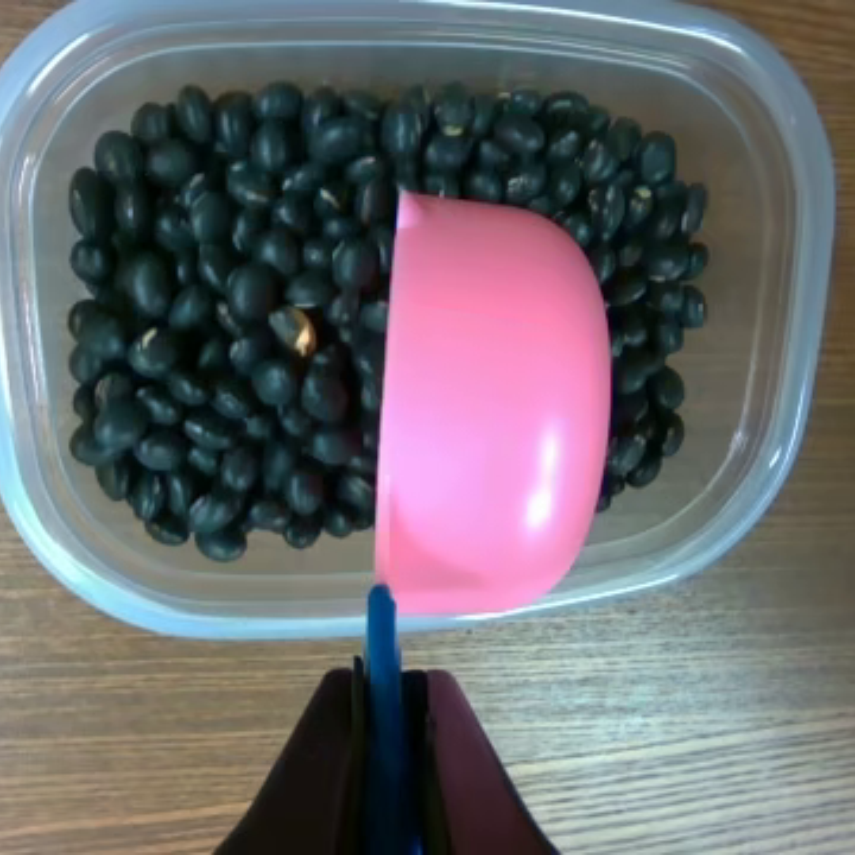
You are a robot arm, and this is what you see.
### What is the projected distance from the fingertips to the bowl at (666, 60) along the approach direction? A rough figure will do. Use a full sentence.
The approach-axis offset between the TCP and the bowl at (666, 60) is 9 cm.

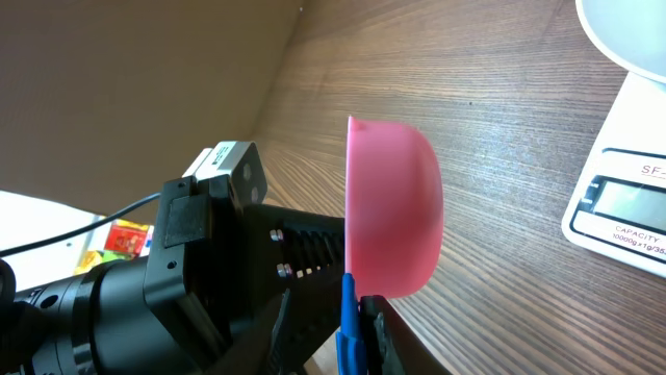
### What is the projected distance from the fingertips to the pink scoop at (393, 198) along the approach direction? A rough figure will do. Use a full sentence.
The approach-axis offset between the TCP and the pink scoop at (393, 198) is 3 cm.

